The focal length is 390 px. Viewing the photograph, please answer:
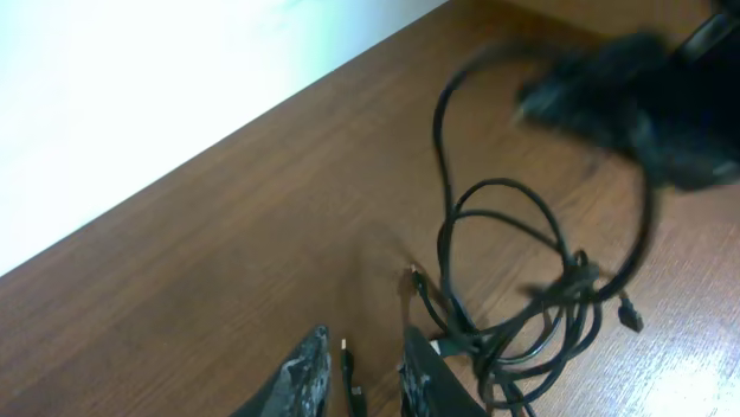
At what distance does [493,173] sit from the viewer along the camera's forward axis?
50.1 centimetres

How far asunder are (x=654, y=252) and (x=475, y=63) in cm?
39.5

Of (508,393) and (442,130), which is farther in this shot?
(442,130)

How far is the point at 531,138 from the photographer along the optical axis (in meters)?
0.54

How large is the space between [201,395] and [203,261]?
0.476ft

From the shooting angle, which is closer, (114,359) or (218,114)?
(114,359)

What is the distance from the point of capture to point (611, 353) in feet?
1.20

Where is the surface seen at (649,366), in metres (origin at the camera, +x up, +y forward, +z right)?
(-0.149, 0.357, 0.264)

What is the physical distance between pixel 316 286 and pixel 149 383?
7.12 inches

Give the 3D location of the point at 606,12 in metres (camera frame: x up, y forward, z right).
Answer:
(0.345, 0.666, 0.416)

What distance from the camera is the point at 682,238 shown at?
438mm

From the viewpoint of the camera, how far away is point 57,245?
45.8cm

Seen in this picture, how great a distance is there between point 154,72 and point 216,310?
0.908ft

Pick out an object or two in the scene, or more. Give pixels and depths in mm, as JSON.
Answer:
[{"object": "loose plug", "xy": [631, 312], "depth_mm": 389}]

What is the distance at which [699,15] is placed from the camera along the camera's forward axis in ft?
1.91

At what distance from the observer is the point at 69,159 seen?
16.58 inches

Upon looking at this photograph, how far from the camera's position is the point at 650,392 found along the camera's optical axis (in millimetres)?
345

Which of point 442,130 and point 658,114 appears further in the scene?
point 442,130
